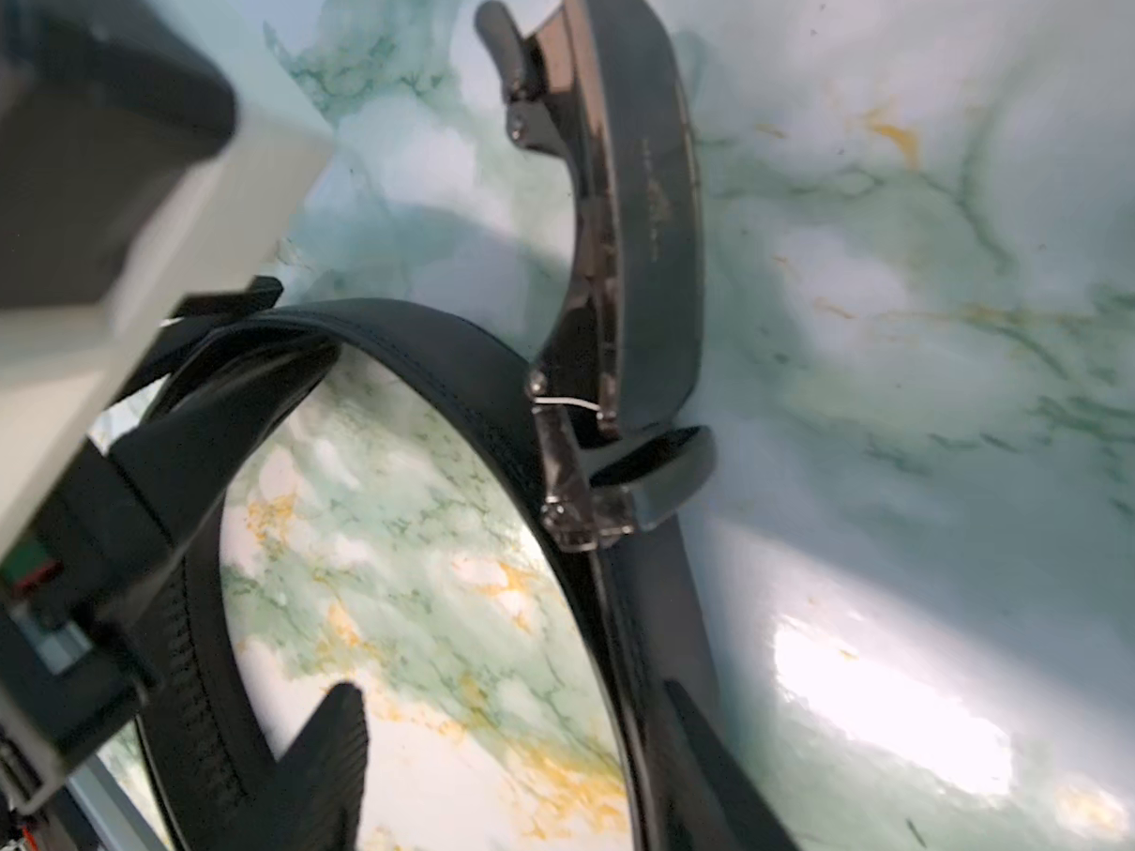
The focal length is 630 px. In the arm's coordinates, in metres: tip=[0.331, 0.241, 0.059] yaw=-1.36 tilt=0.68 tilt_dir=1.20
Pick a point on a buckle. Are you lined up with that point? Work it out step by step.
Buckle: at (646, 198)
Going straight down, the gripper lands at: (617, 589)
Gap right in the image: about 0.016 m
Gap up in the image: about 0.072 m
Image right, in the arm's axes = (cos(yaw), sin(yaw)) = (cos(-1.36), sin(-1.36)) = (0.209, -0.978)
Image up, in the arm's axes = (-sin(yaw), cos(yaw)) = (0.978, 0.209)
Move = gap right * image right + gap up * image up = 0.016 * (0.209, -0.978) + 0.072 * (0.978, 0.209) = (0.074, -0.001) m
Goal = tip + move = (0.331, 0.241) + (0.074, -0.001) = (0.405, 0.240) m
Distance to move = sqrt(0.074^2 + (-0.001)^2) = 0.074 m
Lined up (within 0.02 m)? 0.074 >= 0.02, so no
